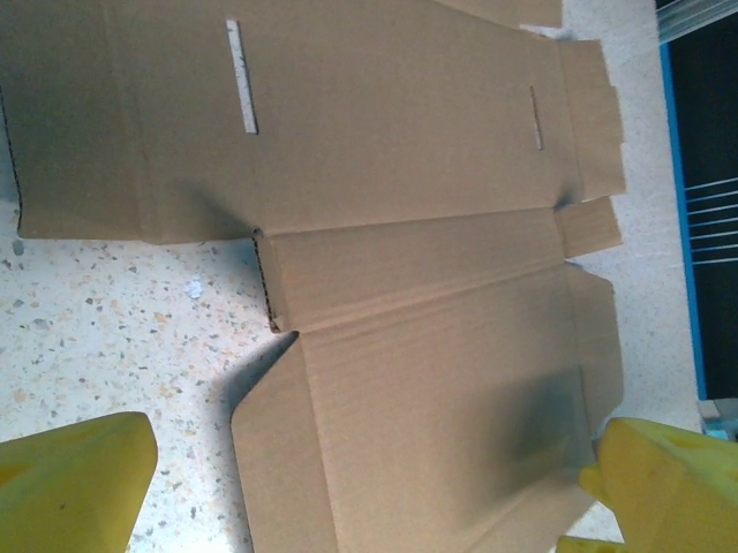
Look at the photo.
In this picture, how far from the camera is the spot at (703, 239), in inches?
25.6 inches
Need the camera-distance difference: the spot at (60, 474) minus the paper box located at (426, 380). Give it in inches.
-8.3 inches
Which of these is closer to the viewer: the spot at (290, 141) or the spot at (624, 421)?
The spot at (624, 421)
